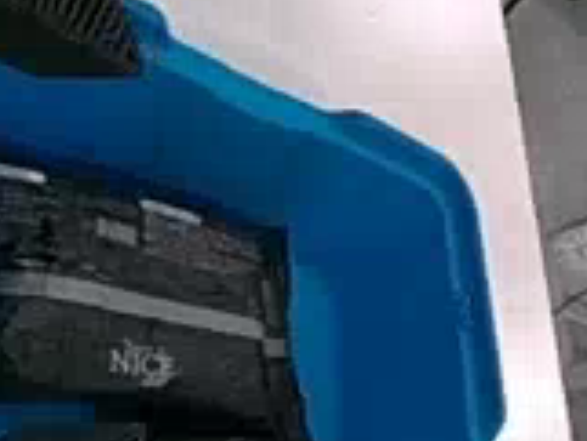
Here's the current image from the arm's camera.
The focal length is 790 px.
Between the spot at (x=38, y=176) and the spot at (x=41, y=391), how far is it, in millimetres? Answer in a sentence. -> It comes to 71 millimeters.
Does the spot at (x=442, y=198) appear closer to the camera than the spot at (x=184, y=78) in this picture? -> no
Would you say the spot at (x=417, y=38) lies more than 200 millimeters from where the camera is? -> yes
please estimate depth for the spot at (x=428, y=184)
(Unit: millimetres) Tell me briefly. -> About 348 millimeters from the camera.
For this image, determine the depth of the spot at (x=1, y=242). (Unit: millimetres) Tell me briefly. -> 255 millimeters or so.
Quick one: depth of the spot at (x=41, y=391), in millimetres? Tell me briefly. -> Roughly 246 millimeters.
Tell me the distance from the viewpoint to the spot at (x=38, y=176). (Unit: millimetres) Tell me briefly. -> Around 274 millimeters.
